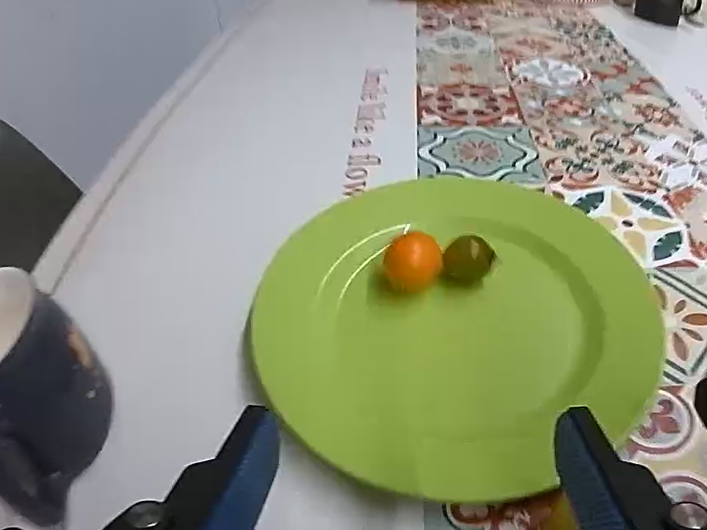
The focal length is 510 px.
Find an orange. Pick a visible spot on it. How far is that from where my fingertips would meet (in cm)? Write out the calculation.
Where the fingertips would meet: pixel (415, 417), depth ~ 13.1 cm
Orange: pixel (415, 260), depth ~ 28.2 cm
Forward = object depth - fingertip depth = 28.2 - 13.1 = 15.1 cm
Right of the fingertips ~ -0.1 cm
Down from the fingertips ~ -4.7 cm
Total distance = sqrt(forward**2 + right**2 + down**2) = sqrt(15.1**2 + (-0.1)**2 + (-4.7)**2) = 15.8 cm
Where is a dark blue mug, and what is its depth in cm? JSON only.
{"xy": [2, 355], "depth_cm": 16.2}
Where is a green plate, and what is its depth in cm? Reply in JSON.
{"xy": [438, 392], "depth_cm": 24.9}
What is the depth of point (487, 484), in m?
0.201
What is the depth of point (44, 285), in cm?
30.7
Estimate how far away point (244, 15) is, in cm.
76.1
